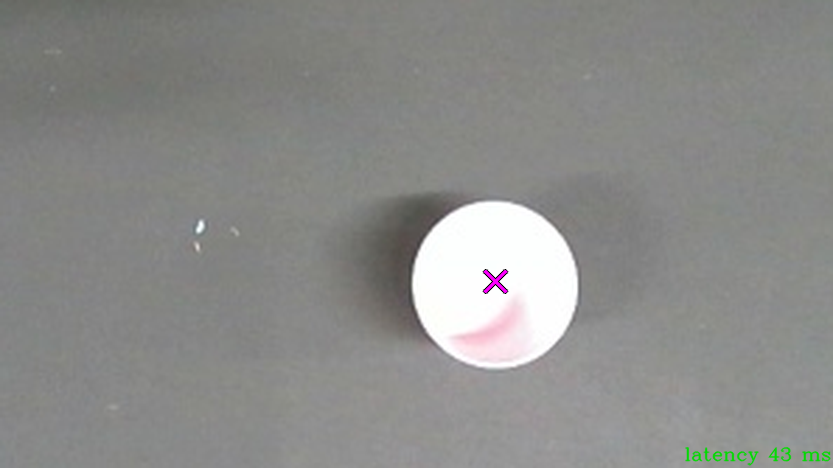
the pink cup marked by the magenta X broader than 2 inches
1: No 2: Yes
2: Yes

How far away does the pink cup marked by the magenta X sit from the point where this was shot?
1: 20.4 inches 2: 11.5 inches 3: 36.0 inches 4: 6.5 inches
1: 20.4 inches

